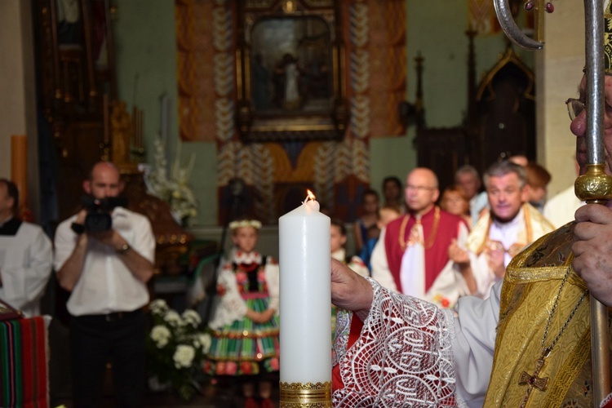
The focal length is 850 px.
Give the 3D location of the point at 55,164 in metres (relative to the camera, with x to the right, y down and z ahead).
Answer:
(-2.89, -0.46, 9.72)

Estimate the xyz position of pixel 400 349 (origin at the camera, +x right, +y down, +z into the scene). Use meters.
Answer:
(0.21, 0.33, 1.90)

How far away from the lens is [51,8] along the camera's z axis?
9.05 meters

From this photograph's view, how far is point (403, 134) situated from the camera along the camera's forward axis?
11523mm

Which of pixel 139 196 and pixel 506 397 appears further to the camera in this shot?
pixel 139 196

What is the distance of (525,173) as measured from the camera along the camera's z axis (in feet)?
18.0

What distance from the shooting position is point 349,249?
10891 millimetres

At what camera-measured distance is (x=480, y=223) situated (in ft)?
18.6

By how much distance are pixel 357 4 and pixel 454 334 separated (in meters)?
10.1

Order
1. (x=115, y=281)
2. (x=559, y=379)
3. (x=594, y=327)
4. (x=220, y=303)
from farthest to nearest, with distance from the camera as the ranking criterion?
1. (x=220, y=303)
2. (x=115, y=281)
3. (x=559, y=379)
4. (x=594, y=327)

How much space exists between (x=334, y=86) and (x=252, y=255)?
16.2 feet

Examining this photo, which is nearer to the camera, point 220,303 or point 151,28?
point 220,303

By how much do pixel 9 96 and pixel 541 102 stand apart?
4424mm

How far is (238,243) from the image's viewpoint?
7039 millimetres

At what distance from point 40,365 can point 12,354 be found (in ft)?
0.85

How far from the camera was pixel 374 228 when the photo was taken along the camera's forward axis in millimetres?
9031

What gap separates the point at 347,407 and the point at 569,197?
4.55 meters

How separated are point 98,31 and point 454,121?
4.75 m

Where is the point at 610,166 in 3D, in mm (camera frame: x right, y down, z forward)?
(600, -73, 1664)

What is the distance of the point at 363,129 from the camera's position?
1166 cm

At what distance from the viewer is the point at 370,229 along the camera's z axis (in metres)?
9.20

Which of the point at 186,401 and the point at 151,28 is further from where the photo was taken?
the point at 151,28

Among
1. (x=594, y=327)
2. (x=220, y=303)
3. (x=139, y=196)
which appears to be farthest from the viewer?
(x=139, y=196)
